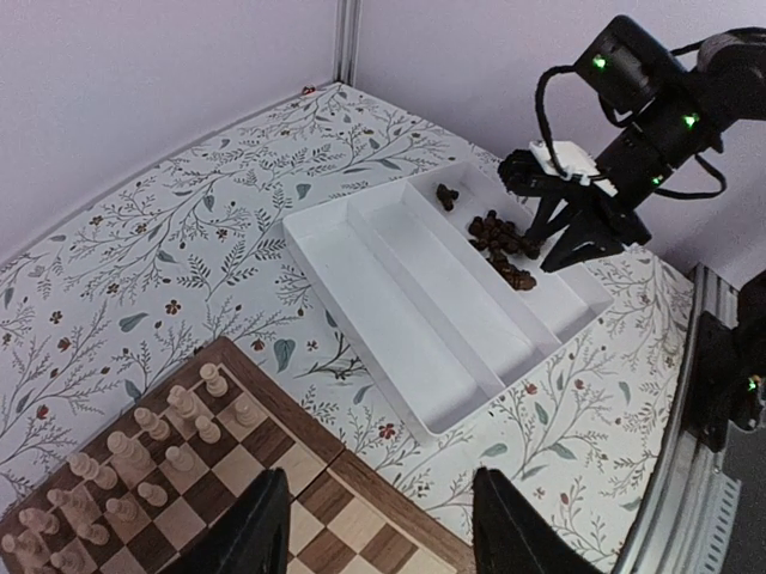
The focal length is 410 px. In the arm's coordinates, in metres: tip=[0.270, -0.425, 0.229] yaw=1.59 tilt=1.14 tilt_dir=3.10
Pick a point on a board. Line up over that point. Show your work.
Board: at (344, 532)
Spot straight below the gripper: (344, 537)
Error right in the image ≈ 0.000 m
Error up in the image ≈ 0.003 m
Image right, in the arm's axes = (cos(yaw), sin(yaw)) = (cos(1.59), sin(1.59)) = (-0.019, 1.000)
Image up, in the arm's axes = (-sin(yaw), cos(yaw)) = (-1.000, -0.019)
Move = error right · image right + error up · image up = 0.000 · (-0.019, 1.000) + 0.003 · (-1.000, -0.019) = (-0.003, 0.000) m
New position = tip + move = (0.270, -0.425) + (-0.003, 0.000) = (0.267, -0.425) m
Length of the move = √((-0.003)² + 0.000²) = 0.003 m
Lined up before the move (within 0.02 m)? 0.003 < 0.02, so yes
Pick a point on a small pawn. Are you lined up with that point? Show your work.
Small pawn: at (208, 429)
Spot straight below the gripper: (344, 537)
Error right in the image ≈ -0.101 m
Error up in the image ≈ 0.066 m
Image right, in the arm's axes = (cos(yaw), sin(yaw)) = (cos(1.59), sin(1.59)) = (-0.019, 1.000)
Image up, in the arm's axes = (-sin(yaw), cos(yaw)) = (-1.000, -0.019)
Move = error right · image right + error up · image up = -0.101 · (-0.019, 1.000) + 0.066 · (-1.000, -0.019) = (-0.064, -0.102) m
New position = tip + move = (0.270, -0.425) + (-0.064, -0.102) = (0.206, -0.527) m
Length of the move = √((-0.064)² + (-0.102)²) = 0.120 m
Lined up (within 0.02 m)? 0.120 ≥ 0.02, so no
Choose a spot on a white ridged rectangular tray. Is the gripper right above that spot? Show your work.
White ridged rectangular tray: at (439, 329)
Spot straight below the gripper: (344, 537)
Error right in the image ≈ 0.082 m
Error up in the image ≈ 0.184 m
Image right, in the arm's axes = (cos(yaw), sin(yaw)) = (cos(1.59), sin(1.59)) = (-0.019, 1.000)
Image up, in the arm's axes = (-sin(yaw), cos(yaw)) = (-1.000, -0.019)
Move = error right · image right + error up · image up = 0.082 · (-0.019, 1.000) + 0.184 · (-1.000, -0.019) = (-0.186, 0.079) m
New position = tip + move = (0.270, -0.425) + (-0.186, 0.079) = (0.084, -0.346) m
Length of the move = √((-0.186)² + 0.079²) = 0.202 m
Lined up (within 0.02 m)? 0.202 ≥ 0.02, so no
